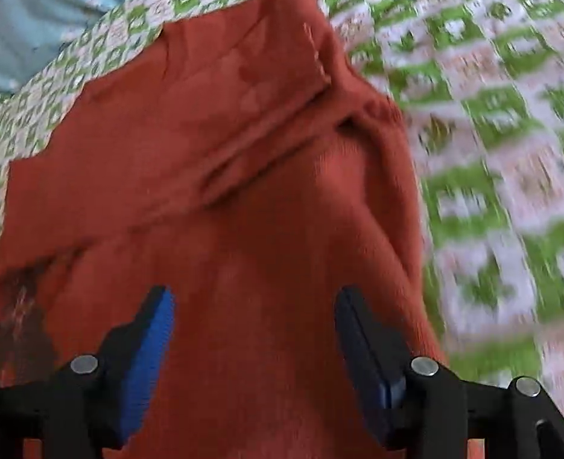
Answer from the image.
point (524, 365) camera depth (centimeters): 11.2
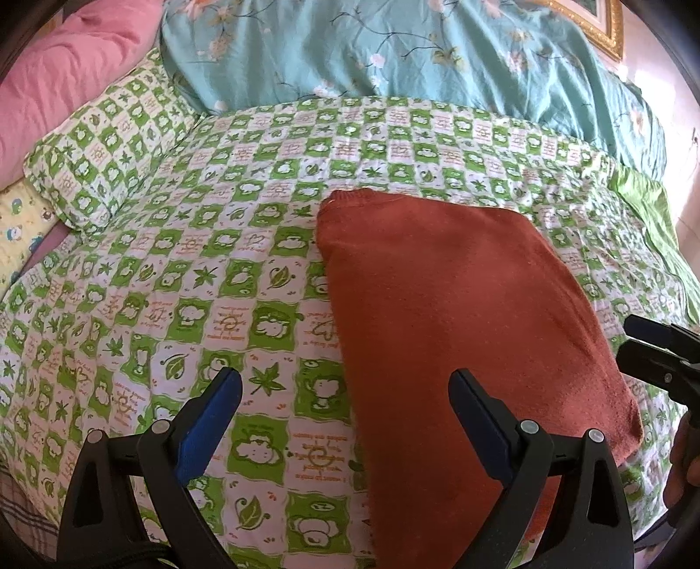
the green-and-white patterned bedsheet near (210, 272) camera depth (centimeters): 24.8
